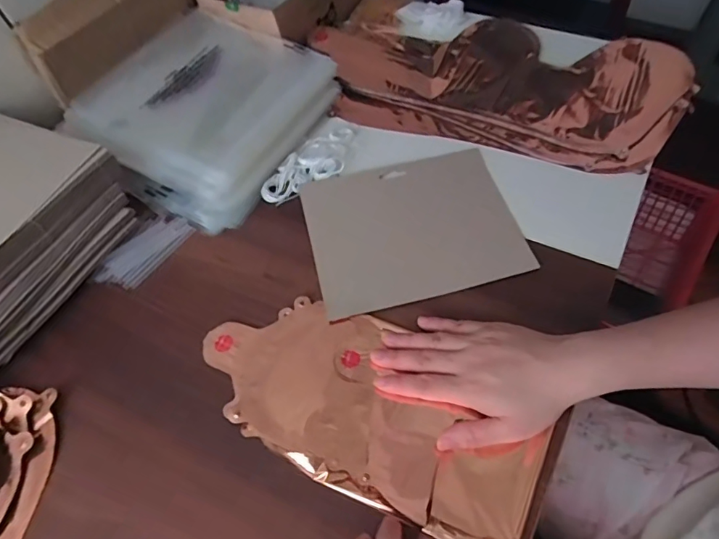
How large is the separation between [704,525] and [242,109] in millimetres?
572

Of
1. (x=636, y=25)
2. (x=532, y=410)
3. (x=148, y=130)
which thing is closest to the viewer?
(x=532, y=410)

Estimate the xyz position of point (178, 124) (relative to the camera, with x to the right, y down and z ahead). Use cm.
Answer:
(-18.1, -14.6, 51.3)

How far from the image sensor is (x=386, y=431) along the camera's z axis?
0.347 metres

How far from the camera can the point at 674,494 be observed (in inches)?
16.83

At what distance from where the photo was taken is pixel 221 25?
60.9 centimetres

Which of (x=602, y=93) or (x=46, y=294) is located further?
(x=602, y=93)

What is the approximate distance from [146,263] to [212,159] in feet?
0.390

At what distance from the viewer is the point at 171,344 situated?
1.383ft

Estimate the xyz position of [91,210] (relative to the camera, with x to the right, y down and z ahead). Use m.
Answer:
(-0.240, -0.053, 0.460)

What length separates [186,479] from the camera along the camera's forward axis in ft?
1.163

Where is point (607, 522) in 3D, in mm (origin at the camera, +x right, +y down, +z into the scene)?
(249, 254, 452)

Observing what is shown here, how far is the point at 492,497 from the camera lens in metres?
0.319

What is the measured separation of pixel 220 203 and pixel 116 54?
235mm

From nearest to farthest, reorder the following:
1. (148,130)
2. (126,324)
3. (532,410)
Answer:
(532,410)
(126,324)
(148,130)

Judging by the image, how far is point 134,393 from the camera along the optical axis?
0.400 metres

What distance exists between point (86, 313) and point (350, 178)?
27.5 cm

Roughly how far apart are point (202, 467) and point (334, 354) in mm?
127

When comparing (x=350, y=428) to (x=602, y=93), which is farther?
(x=602, y=93)

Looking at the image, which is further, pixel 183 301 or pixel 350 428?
pixel 183 301

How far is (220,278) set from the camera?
1.497 ft

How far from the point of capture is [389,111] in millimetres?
564

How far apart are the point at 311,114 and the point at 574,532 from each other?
1.761 ft
